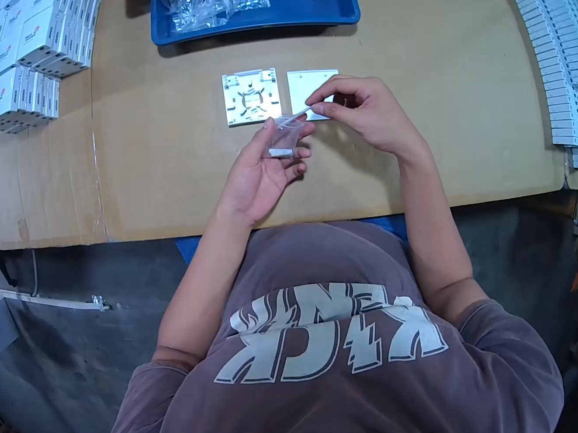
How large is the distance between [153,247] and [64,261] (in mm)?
669

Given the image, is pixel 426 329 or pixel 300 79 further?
pixel 300 79

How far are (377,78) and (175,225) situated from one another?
391mm

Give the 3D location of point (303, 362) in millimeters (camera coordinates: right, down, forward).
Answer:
(18, 143, 237)

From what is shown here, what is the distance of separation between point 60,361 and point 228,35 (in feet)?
7.829

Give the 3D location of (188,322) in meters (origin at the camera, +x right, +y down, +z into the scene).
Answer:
(-0.144, 0.156, 0.354)

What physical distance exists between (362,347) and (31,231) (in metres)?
0.702

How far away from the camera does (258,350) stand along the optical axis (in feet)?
0.825

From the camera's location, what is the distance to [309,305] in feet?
0.980

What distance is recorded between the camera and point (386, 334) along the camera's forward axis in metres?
0.241

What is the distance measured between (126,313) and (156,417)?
4.459 feet

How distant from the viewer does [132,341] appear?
1.275 m

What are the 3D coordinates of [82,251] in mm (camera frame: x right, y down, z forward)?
(-1141, 204, 1173)

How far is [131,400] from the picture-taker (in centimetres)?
22.3

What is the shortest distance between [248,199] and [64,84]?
483mm

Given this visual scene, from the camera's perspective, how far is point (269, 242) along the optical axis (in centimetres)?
40.0

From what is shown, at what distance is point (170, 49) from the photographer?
1.217ft

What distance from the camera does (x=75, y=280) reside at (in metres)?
1.196

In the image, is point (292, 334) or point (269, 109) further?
point (269, 109)

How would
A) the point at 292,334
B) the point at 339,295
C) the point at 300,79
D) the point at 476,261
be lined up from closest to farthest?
the point at 292,334 < the point at 339,295 < the point at 300,79 < the point at 476,261

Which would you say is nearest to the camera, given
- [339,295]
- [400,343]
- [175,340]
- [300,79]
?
[400,343]

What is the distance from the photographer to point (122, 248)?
1183 mm

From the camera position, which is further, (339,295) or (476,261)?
(476,261)
